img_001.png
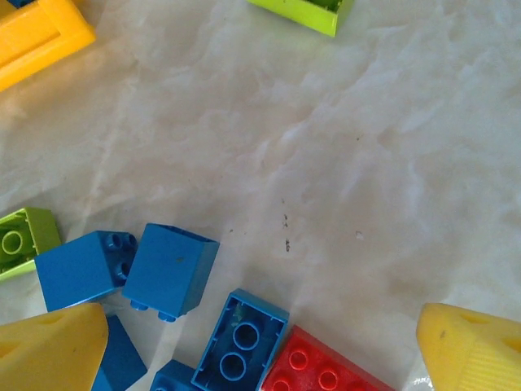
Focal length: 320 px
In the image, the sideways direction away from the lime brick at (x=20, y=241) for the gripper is right.
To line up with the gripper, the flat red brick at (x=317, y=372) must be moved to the left in this image.
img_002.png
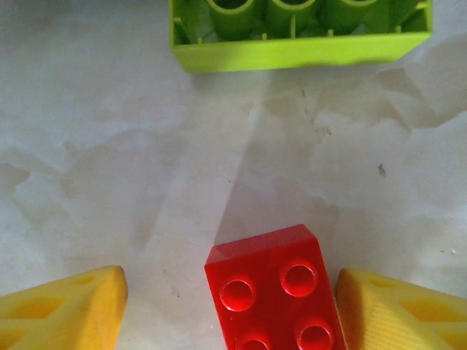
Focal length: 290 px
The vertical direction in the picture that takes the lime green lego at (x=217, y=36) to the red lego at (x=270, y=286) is down.
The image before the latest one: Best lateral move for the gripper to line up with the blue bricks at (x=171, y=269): left.
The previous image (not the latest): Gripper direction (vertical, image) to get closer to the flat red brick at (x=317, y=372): down.
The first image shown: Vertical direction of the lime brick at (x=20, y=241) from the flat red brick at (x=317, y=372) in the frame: up
